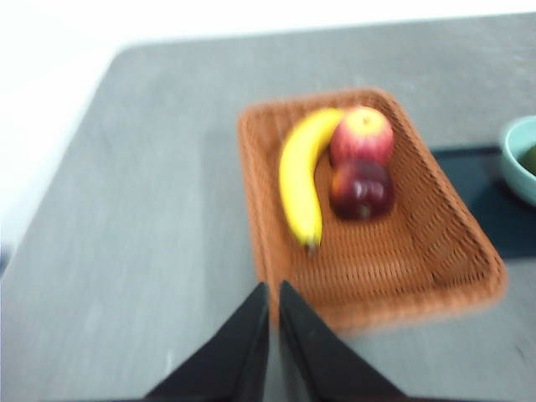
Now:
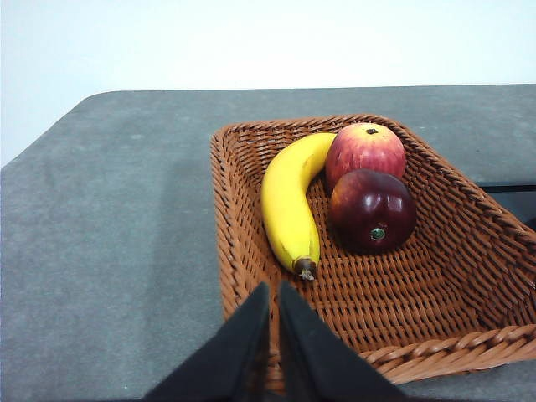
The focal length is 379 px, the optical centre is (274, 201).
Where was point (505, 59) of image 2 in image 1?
out of view
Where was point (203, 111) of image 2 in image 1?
[223, 66]
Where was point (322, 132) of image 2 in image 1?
[329, 109]
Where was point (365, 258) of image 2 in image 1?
[357, 224]
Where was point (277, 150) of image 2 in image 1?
[292, 126]
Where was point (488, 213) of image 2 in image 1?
[445, 199]
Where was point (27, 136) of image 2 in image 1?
[67, 88]
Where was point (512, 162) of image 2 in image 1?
[497, 119]
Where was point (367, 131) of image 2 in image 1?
[363, 122]
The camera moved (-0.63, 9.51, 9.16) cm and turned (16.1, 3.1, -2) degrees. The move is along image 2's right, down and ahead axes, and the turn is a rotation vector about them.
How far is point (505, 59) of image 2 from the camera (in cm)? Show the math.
Same point in image 1: out of view, so can't triangulate
Depth ~ 68.9 cm
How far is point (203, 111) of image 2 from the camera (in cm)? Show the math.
Same point in image 1: (223, 66)
Lens distortion: small
With the camera's turn undone = (223, 66) rotated by (-16.1, -3.1, 2) degrees = (208, 175)
Shift in y = 175 - 111 = 64 px
Pixels from centre = 175 - 201 = -26 px
Depth = (focal length * move down - pixels from centre * move ahead) / shift = (379 * 9.51 - (-26) * 9.16) / 64 = (3604.29 - (-238.16)) / 64 = 3842.45 / 64 = 60.0 cm
